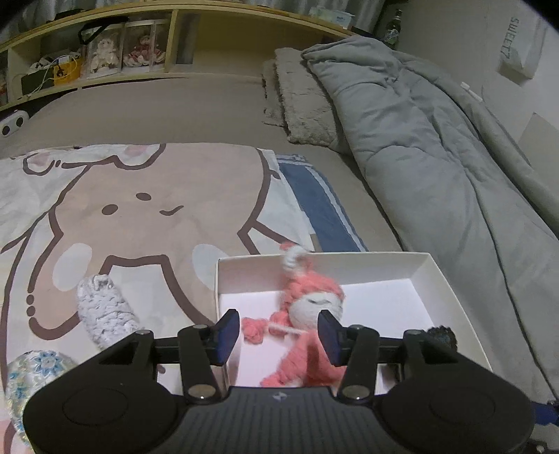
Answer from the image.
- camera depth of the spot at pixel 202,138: 47.2 cm
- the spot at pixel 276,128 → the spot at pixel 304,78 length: 16.6 cm
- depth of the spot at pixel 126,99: 52.9 cm
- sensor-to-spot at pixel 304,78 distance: 56.6 cm
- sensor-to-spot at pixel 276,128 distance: 60.0 cm
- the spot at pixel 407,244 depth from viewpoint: 38.7 cm
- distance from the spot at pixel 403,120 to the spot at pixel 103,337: 61.1 cm
